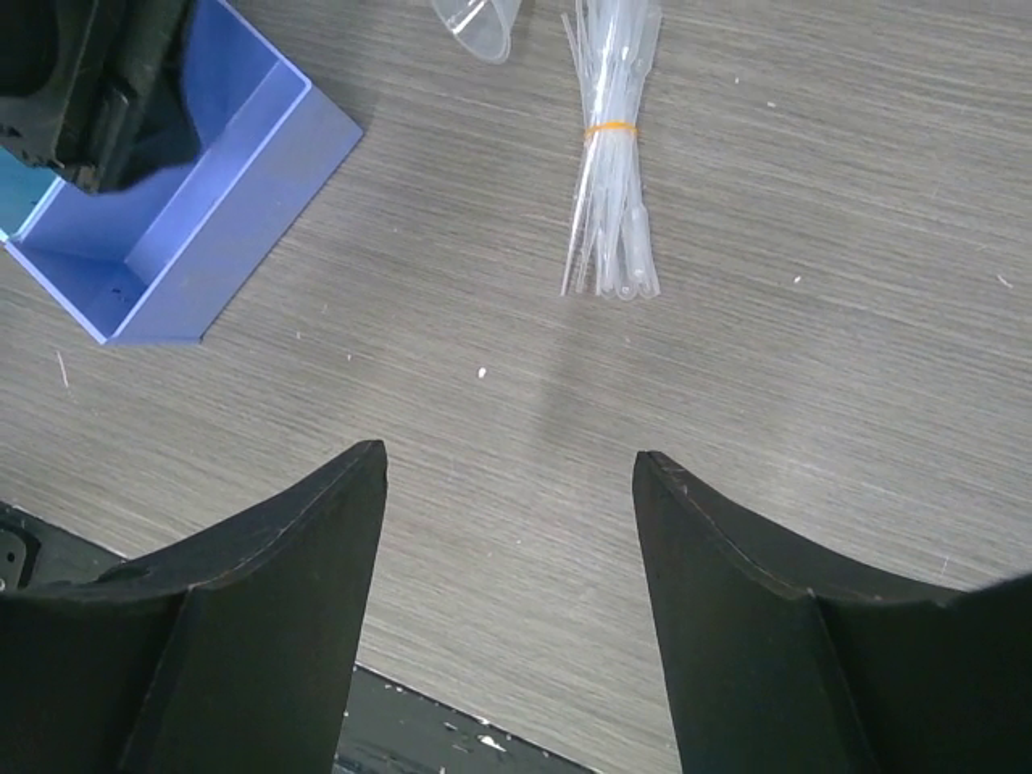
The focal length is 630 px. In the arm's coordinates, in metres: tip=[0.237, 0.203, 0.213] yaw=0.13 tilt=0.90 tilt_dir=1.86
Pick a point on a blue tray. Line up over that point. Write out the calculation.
Blue tray: pixel (145, 262)
Where the gripper would land: (587, 421)
Gap right in the picture ~ -0.271 m
Gap up in the picture ~ 0.095 m
Picture right, in the arm's axes = (cos(yaw), sin(yaw)) = (cos(0.13), sin(0.13)) = (0.992, 0.130)
Picture up, in the arm's axes = (-sin(yaw), cos(yaw)) = (-0.130, 0.992)
Move = gap right * picture right + gap up * picture up = -0.271 * (0.992, 0.130) + 0.095 * (-0.130, 0.992) = (-0.281, 0.059) m
New position = tip + move = (0.237, 0.203) + (-0.281, 0.059) = (-0.044, 0.262) m
Length of the move = sqrt((-0.281)**2 + 0.059**2) = 0.287 m
Lined up already (within 0.02 m)? 0.287 >= 0.02, so no
